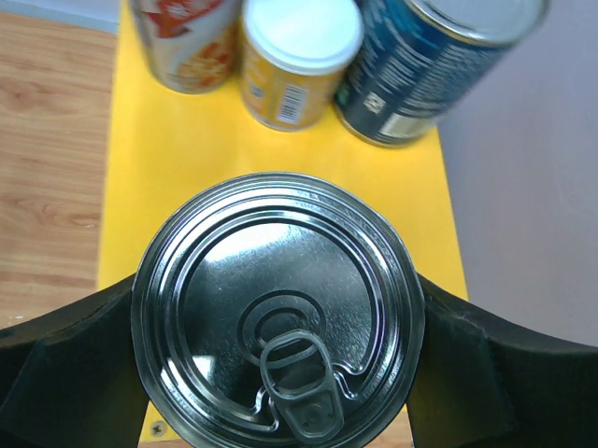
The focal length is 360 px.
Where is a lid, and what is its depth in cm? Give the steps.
Pixel: (277, 324)
Edge pixels: (133, 310), (422, 310)
Size in pixels = 422 - 133 = 289 px
Real size ≈ 8.2 cm
Depth = focal length * real size / size in pixels = 360 * 8.2 / 289 = 10.2 cm
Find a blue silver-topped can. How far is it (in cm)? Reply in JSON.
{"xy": [426, 51], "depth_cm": 17.9}
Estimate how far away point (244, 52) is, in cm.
21.8
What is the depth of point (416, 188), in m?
0.266
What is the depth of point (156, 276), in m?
0.101
